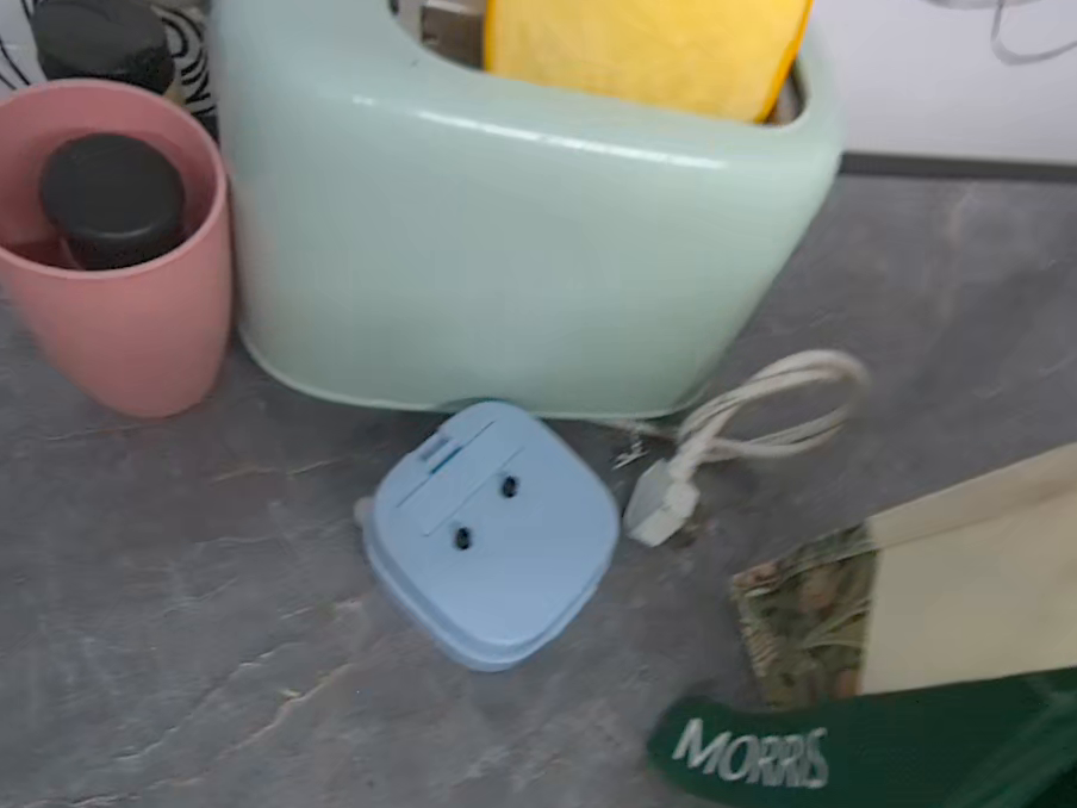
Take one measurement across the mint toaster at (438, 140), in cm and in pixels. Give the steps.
Actual span ≈ 20.6 cm
Edges: (219, 104), (819, 204)
Apparent span = √((819 − 219)² + (204 − 104)²) = 608 px
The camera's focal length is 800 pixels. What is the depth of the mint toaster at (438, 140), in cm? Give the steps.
Distance from the camera = focal length × actual span / apparent span = 800 × 20.6 / 608 = 27.1 cm
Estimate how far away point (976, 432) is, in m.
0.487
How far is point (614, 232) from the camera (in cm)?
28.4
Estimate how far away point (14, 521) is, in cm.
30.5
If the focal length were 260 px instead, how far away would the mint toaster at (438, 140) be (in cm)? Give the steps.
Distance from the camera = focal length × actual span / apparent span = 260 × 20.6 / 608 = 8.8 cm
